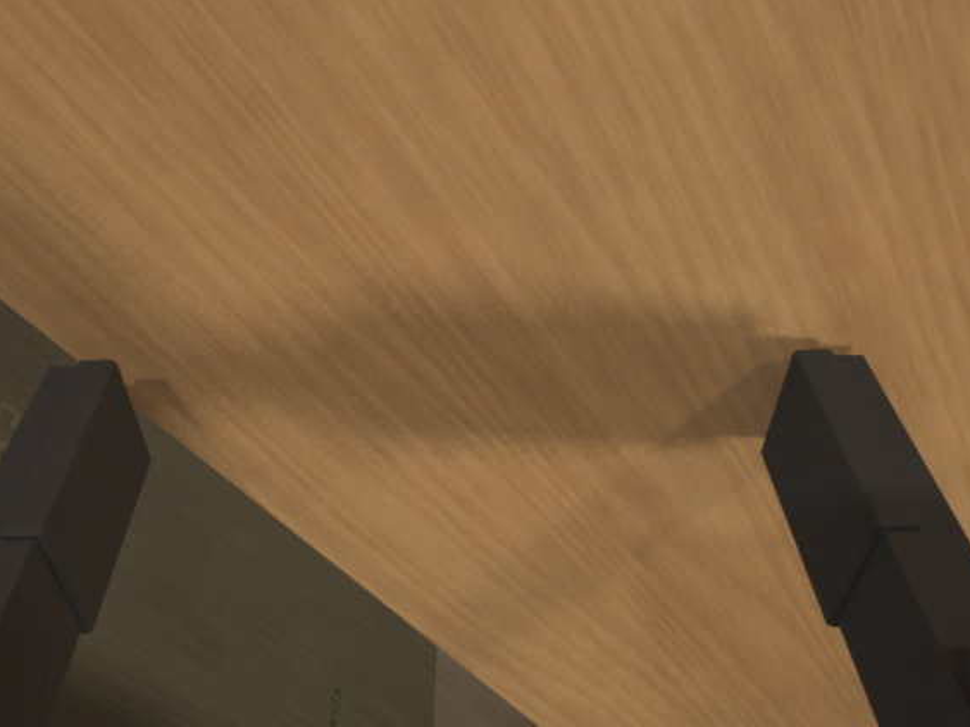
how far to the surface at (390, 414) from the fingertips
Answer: About 1.4 centimetres
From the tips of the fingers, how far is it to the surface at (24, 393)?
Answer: About 13.3 centimetres
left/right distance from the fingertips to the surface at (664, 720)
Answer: 5.6 centimetres to the right
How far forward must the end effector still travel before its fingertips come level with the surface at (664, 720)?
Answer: About 1.0 centimetres
